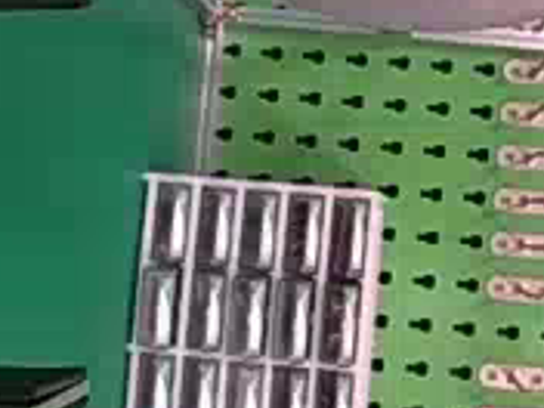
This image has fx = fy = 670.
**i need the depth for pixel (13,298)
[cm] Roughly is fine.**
48

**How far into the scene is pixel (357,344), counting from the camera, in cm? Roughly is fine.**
61

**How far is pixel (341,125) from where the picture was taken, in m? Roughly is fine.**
0.77

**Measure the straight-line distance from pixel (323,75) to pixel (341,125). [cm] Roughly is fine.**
6

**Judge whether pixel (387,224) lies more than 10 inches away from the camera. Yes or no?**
Yes

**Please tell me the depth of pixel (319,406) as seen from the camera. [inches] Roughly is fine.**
25

